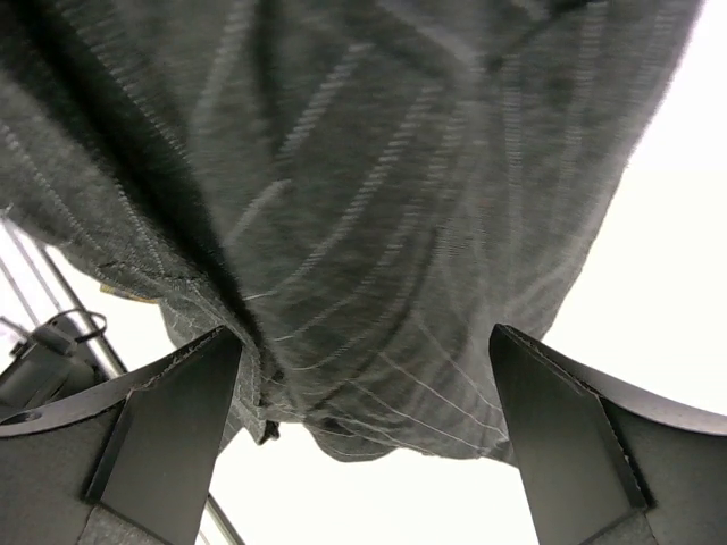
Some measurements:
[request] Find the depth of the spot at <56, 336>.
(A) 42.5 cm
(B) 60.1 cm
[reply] A
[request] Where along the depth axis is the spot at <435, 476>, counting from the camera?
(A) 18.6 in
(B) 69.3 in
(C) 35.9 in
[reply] A
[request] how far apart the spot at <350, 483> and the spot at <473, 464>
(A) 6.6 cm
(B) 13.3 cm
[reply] B
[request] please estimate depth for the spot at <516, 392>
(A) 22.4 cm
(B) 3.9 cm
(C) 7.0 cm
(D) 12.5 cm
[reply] D
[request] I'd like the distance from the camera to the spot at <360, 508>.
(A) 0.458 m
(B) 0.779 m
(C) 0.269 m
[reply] A
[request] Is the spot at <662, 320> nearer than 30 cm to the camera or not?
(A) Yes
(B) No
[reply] B
